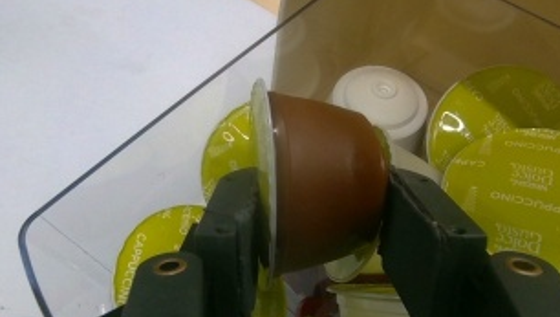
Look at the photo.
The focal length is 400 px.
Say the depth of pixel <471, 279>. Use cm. Maybe 7.1 centimeters.
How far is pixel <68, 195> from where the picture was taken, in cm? Approximately 26.2 centimeters.
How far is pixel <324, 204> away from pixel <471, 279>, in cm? About 3.2 centimeters apart.
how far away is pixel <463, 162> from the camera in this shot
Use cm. 11.8 centimeters or so.
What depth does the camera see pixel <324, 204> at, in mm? 86 millimeters from the camera.
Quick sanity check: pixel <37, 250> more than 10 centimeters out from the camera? Yep.
